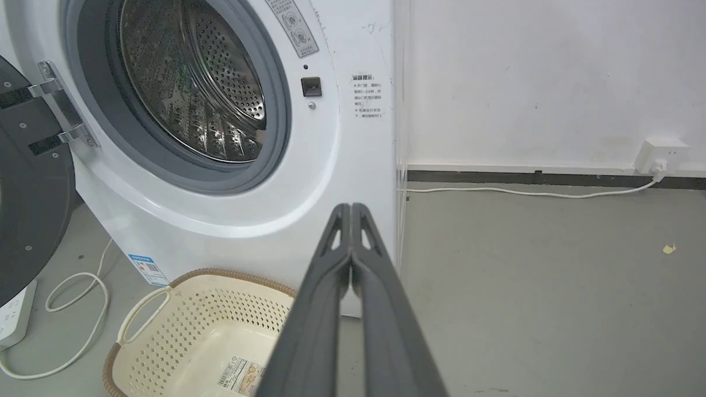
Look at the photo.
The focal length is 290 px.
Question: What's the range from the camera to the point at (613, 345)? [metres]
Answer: Around 0.517 metres

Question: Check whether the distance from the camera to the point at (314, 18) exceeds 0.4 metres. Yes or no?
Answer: No

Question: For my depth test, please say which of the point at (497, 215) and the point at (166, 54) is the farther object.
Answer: The point at (497, 215)

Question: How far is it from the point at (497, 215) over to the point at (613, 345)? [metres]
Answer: Around 0.379 metres

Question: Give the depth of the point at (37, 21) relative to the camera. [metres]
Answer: Around 0.344 metres

